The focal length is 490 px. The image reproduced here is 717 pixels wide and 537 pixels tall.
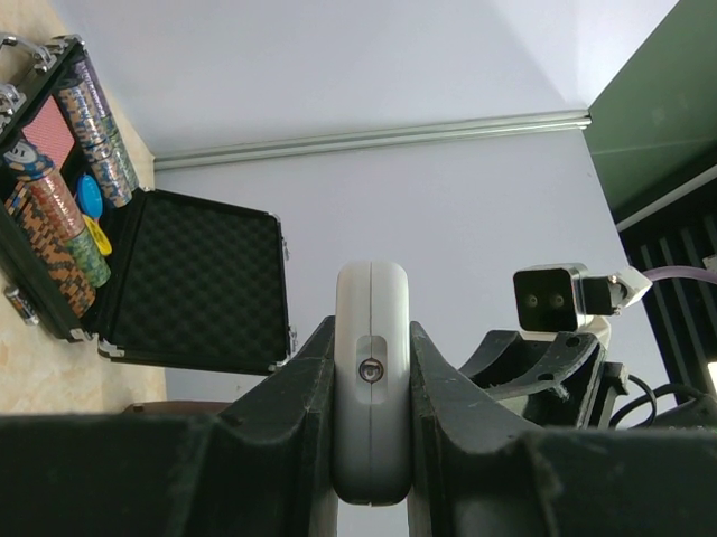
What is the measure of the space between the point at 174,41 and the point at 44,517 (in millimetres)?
796

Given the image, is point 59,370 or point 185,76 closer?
point 59,370

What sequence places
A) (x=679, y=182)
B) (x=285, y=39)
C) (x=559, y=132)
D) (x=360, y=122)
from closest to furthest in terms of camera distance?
(x=285, y=39) < (x=360, y=122) < (x=559, y=132) < (x=679, y=182)

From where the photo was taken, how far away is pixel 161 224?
0.688 m

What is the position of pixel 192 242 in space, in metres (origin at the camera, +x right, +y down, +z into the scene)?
(-0.233, -0.037, 0.685)

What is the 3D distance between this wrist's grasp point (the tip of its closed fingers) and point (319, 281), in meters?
0.810

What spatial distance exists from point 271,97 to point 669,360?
2.513m

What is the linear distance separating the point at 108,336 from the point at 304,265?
478mm

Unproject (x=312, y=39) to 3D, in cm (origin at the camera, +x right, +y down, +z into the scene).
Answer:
(-7.2, -35.3, 74.6)

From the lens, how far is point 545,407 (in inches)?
9.35

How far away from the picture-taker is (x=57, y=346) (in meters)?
0.496

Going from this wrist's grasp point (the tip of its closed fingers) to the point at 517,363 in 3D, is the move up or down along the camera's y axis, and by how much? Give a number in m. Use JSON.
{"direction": "down", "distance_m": 0.037}

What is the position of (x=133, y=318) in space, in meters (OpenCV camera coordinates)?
(-0.257, 0.057, 0.558)

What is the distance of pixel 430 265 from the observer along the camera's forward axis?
3.200ft

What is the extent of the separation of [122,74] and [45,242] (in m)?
0.433

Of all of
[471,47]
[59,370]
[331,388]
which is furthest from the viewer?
[471,47]

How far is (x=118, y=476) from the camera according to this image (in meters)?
0.033

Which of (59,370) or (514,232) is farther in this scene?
(514,232)

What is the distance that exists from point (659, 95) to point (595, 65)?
908 mm

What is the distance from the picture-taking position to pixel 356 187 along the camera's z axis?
3.339ft

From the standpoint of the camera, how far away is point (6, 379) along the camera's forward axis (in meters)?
0.409

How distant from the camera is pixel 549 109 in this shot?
1.040 meters

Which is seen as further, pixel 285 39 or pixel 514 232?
pixel 514 232

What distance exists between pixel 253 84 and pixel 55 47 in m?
0.343

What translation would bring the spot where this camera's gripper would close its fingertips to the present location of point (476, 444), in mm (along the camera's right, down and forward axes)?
(12, 4, -86)

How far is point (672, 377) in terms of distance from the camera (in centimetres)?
243.3

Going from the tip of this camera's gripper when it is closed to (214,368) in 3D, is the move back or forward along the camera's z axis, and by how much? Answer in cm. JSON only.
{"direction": "forward", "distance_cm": 40.5}
